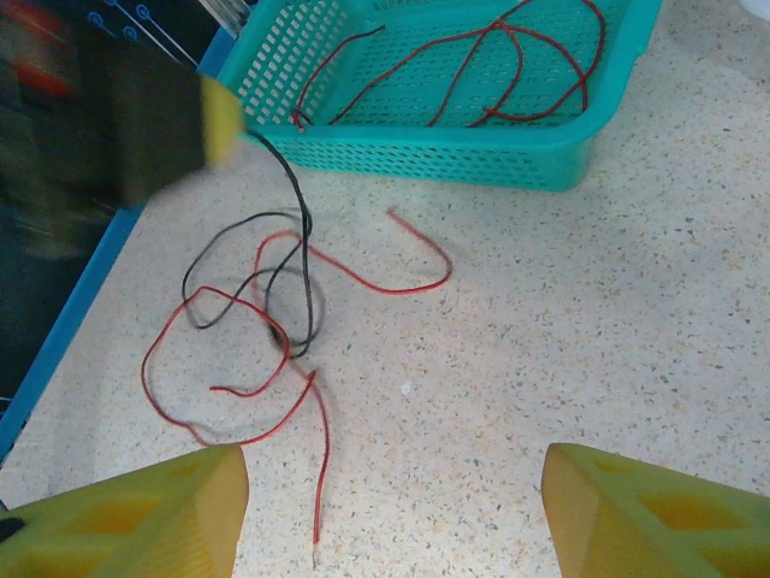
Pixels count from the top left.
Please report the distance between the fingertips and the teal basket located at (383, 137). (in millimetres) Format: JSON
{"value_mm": 247}

